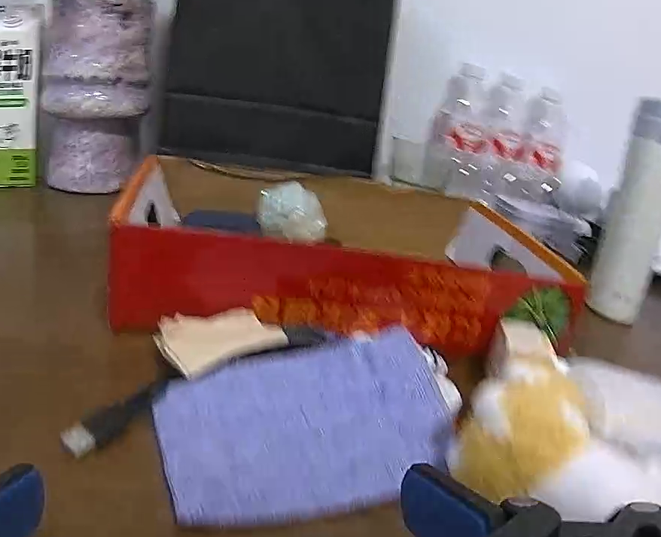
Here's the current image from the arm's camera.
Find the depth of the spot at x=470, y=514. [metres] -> About 0.104 m
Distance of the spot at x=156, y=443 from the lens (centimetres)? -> About 23.7 cm
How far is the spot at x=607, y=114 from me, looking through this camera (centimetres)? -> About 78.7 cm
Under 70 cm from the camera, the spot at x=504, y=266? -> Yes
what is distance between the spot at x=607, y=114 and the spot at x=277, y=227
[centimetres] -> About 61.2 cm
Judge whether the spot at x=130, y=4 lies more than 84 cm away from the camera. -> No
